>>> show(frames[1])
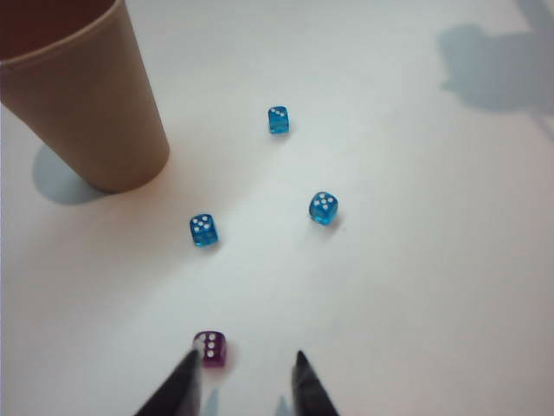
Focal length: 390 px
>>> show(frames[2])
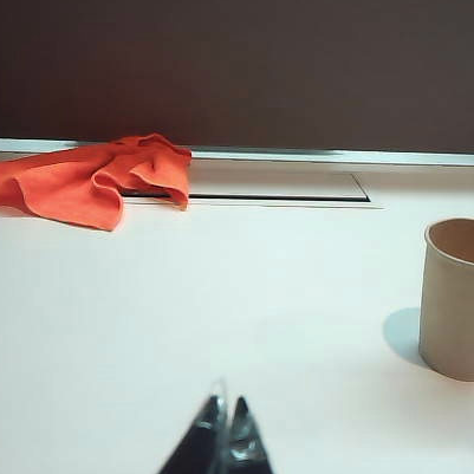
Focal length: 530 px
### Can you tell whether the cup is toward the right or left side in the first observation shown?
left

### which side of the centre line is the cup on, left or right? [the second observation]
right

